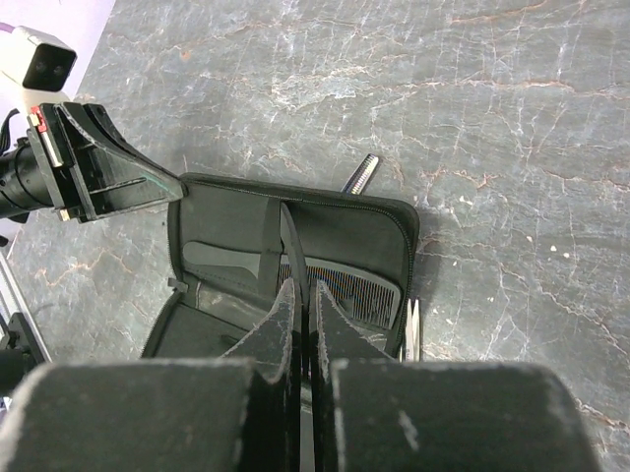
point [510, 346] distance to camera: 22.1 centimeters
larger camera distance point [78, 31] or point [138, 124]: point [78, 31]
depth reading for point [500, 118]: 24.7 centimeters
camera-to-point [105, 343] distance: 45.0 centimeters
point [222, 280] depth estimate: 32.5 centimeters
